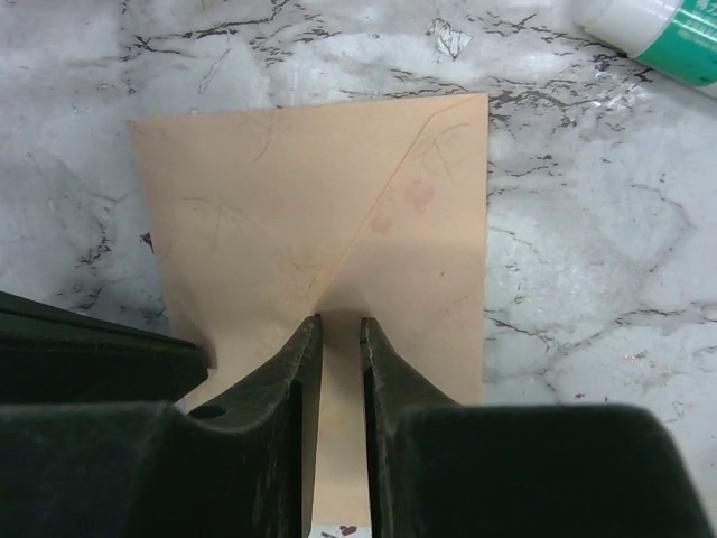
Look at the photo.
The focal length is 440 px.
How far back from the lens is the white-and-green tube at <655, 39>? Answer in mm. No need to be exact. Just the number. -> 104
Tell me the distance between the envelope at <280, 202> and the white-and-green tube at <655, 39>. Answer in mm. No need to be exact. Just the number. -> 109
point <630, 42> further from lens than point <669, 401> -> No.
Give the range difference of the envelope at <280, 202> relative to point <568, 464>. Answer in mm. No need to be exact. Just the number. -> 111
